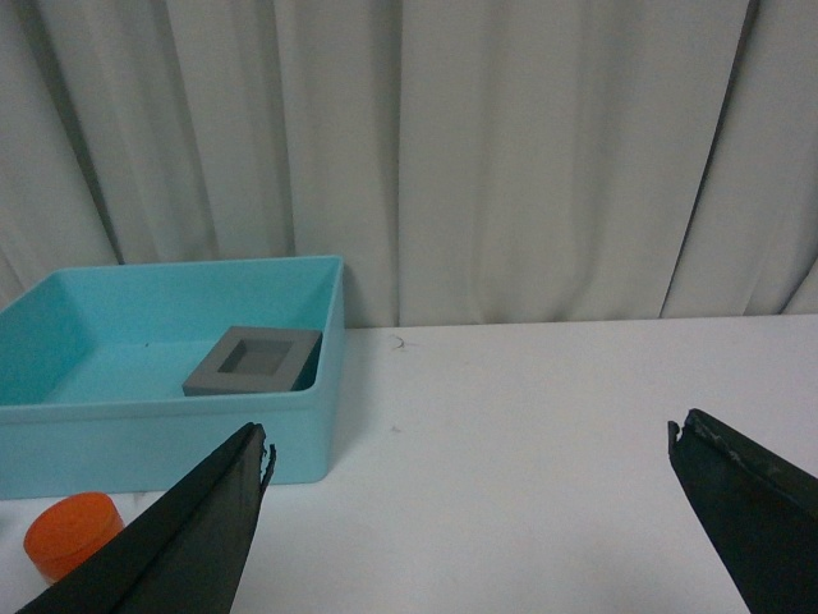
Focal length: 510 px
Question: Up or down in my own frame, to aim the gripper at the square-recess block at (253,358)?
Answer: Down

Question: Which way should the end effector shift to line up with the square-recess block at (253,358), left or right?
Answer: Left

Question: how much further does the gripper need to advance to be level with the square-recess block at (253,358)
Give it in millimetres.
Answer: 295 millimetres

